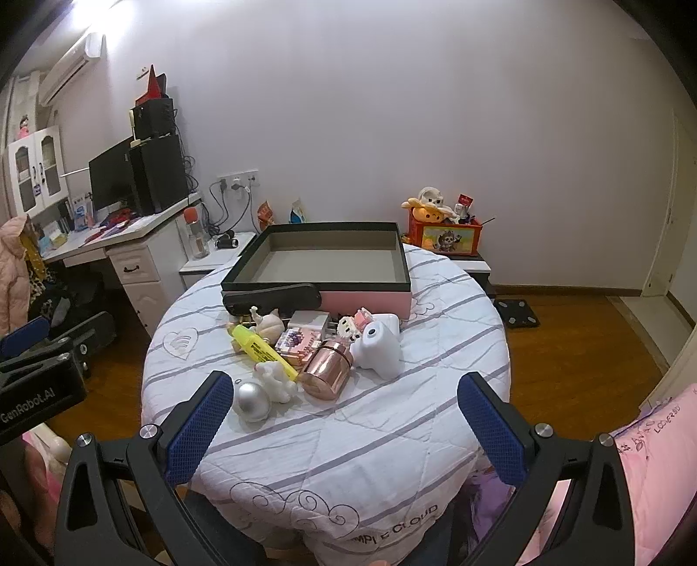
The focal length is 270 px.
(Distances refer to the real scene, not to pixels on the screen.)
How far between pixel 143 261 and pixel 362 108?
120.3 centimetres

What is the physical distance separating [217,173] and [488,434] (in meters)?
1.54

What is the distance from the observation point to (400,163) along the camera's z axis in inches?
46.15

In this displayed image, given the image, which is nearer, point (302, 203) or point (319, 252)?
point (319, 252)

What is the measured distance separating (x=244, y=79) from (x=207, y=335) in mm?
1284

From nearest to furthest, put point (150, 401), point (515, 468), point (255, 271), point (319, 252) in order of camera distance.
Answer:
1. point (515, 468)
2. point (150, 401)
3. point (255, 271)
4. point (319, 252)

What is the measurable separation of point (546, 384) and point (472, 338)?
1.09m

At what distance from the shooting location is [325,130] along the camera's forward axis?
43.02 inches

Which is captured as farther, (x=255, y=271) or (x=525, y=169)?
(x=525, y=169)

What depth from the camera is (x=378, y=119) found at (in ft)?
3.44

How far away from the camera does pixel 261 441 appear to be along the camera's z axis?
233 mm

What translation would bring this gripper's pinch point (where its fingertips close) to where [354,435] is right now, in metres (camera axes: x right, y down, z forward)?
(0.010, 0.096, 0.108)

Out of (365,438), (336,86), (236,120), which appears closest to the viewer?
(365,438)

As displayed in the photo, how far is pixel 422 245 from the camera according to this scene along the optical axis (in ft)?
3.83

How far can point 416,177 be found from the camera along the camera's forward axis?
1.21 meters

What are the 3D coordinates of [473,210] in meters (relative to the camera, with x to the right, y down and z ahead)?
(0.701, -0.476, 1.274)

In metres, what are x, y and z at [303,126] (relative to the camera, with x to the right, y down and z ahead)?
(-0.190, -0.823, 1.079)

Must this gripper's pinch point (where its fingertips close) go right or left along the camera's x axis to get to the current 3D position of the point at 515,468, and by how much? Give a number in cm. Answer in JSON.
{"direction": "right", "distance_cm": 5.1}

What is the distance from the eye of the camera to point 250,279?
0.47 meters

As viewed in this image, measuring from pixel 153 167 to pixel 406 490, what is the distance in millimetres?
1396

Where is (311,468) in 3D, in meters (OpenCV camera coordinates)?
(-0.029, 0.155, 0.210)

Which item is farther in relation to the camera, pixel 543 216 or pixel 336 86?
pixel 543 216

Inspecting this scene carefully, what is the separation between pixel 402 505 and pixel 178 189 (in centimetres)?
148.5

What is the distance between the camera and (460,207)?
1207mm

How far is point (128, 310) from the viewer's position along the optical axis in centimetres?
159.3

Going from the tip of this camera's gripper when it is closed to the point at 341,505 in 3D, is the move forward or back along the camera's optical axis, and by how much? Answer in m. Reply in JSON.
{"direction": "forward", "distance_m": 0.054}

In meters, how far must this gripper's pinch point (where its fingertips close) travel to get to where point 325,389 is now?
0.15
